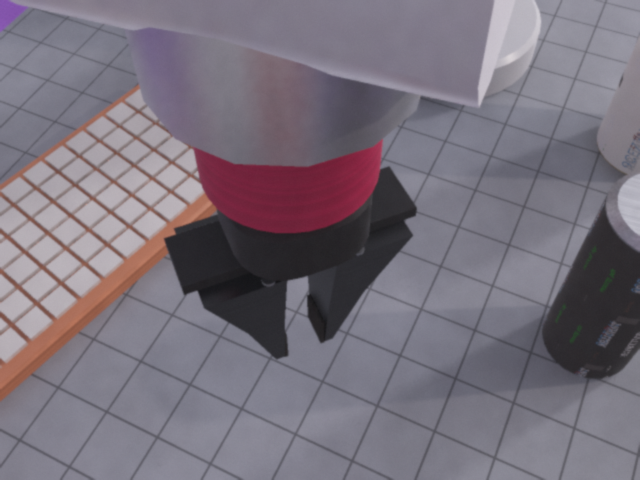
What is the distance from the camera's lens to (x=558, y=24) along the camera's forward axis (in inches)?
23.53

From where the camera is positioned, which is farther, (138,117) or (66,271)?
(138,117)

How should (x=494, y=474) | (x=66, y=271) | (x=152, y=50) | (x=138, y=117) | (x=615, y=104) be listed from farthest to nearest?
(x=138, y=117), (x=615, y=104), (x=66, y=271), (x=494, y=474), (x=152, y=50)

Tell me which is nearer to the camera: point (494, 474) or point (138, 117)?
point (494, 474)

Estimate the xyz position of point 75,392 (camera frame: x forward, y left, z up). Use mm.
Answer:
(417, 146, -91)

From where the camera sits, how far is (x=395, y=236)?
261mm

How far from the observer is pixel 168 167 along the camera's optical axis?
1.621 feet

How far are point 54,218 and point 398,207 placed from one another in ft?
0.97

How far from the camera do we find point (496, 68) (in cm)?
52.4

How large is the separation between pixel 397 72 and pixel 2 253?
395 millimetres

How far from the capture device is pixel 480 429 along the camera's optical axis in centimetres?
39.8

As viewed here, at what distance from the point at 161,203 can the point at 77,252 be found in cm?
6.4

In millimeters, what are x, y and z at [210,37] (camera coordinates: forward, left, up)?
(146, 23, 43)

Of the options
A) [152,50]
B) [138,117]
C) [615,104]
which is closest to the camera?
[152,50]

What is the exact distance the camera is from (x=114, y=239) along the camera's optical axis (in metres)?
0.46

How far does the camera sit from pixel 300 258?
0.23m

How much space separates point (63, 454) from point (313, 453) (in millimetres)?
142

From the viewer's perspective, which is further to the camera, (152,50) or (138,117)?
(138,117)

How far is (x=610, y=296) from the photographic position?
0.34 m

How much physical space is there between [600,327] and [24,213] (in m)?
0.37

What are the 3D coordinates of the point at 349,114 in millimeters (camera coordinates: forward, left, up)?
(167, -7, 30)

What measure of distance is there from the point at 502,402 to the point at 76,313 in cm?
26.3

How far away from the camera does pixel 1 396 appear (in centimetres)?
41.1
